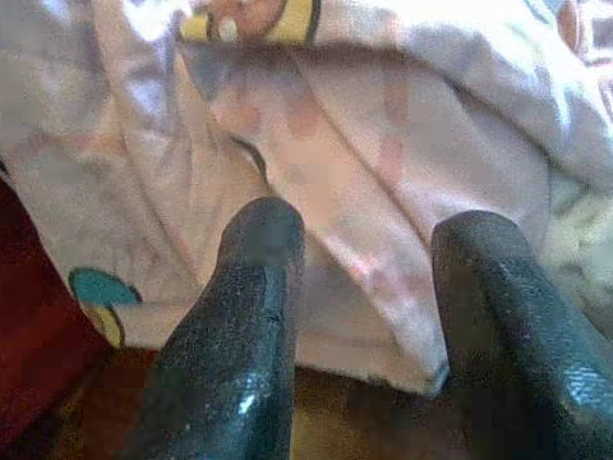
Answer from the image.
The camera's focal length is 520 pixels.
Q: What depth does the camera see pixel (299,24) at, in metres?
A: 0.199
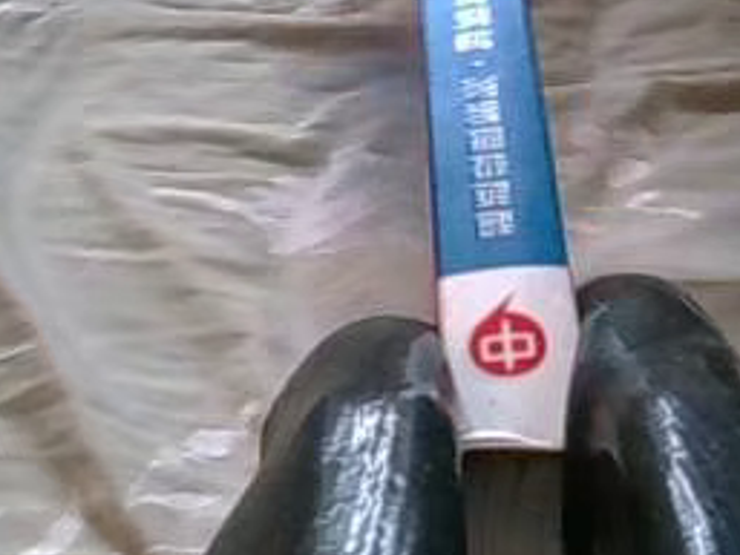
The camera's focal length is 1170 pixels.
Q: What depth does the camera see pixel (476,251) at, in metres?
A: 0.097
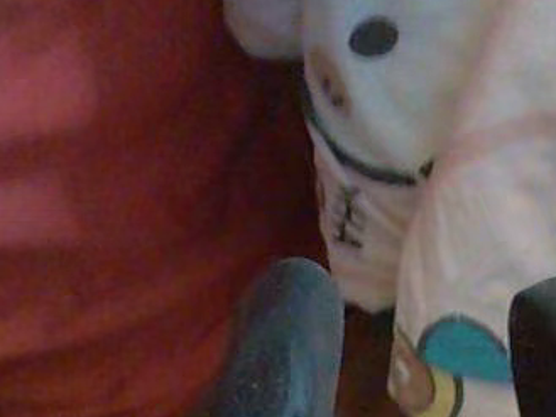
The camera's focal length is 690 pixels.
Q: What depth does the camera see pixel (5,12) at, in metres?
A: 0.247
